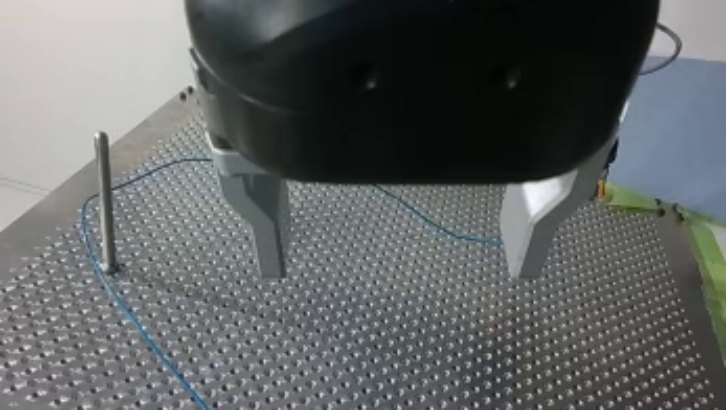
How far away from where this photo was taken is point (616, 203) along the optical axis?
97.5cm

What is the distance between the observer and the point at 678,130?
3.880 ft

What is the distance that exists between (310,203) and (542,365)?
0.35 meters

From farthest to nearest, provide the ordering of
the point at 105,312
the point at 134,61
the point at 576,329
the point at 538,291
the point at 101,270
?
the point at 134,61
the point at 538,291
the point at 576,329
the point at 101,270
the point at 105,312

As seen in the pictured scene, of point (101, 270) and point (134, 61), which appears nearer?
point (101, 270)

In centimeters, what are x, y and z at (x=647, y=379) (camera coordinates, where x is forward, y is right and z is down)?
(65.6, 29.3, 18.0)

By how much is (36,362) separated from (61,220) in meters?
0.22

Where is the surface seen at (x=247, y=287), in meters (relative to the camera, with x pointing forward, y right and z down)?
(0.672, -0.123, 0.088)

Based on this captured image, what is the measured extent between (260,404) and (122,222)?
0.31 meters

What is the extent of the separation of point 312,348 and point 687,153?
2.793ft

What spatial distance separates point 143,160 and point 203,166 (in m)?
0.08

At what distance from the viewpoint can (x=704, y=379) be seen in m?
0.67

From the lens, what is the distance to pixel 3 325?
57.1 cm

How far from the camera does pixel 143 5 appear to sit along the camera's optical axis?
4.940 ft

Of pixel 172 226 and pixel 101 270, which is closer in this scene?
pixel 101 270

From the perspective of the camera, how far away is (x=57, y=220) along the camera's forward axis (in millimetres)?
714

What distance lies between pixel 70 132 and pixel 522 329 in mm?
1466

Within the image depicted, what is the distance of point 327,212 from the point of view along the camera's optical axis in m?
0.82

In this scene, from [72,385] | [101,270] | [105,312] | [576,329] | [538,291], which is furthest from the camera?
[538,291]

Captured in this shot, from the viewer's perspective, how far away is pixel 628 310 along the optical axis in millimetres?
753

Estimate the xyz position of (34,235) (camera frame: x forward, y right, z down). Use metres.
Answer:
(0.686, -0.356, 0.033)

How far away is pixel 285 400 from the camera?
553mm

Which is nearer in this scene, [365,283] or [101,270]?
[101,270]
